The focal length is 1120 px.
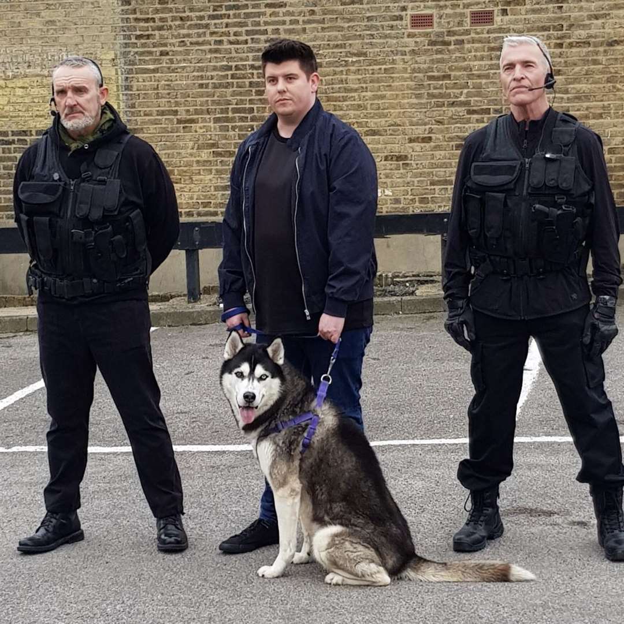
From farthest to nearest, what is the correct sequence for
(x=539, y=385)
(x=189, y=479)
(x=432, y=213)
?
(x=432, y=213) → (x=539, y=385) → (x=189, y=479)

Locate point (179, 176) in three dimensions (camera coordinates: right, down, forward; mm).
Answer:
(-1623, -1669, 13812)

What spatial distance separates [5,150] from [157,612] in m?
10.4

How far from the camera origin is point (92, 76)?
16.9 ft

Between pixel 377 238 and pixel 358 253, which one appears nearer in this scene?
pixel 358 253

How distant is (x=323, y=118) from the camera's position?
5.09 metres

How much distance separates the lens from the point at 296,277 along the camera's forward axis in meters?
5.07

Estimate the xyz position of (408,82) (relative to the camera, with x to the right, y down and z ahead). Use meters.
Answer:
(1.15, -2.74, 13.39)

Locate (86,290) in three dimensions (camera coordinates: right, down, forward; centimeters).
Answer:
(-104, -10, 517)

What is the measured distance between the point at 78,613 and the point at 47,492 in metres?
1.06

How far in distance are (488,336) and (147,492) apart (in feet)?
5.85

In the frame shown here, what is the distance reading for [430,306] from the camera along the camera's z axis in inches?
482

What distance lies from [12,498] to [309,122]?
2774mm

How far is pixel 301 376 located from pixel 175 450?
2.43 meters

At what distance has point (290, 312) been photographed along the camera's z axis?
5.10 m

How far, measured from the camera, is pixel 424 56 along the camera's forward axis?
43.7 ft

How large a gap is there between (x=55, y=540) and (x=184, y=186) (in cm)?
888

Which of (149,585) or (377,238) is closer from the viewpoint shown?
(149,585)

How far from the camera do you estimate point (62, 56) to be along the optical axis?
13602mm

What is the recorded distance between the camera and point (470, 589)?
4.57 m

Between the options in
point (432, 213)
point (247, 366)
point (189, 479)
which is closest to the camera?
point (247, 366)

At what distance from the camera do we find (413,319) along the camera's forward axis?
11930mm

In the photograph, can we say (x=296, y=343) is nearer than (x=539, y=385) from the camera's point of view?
Yes
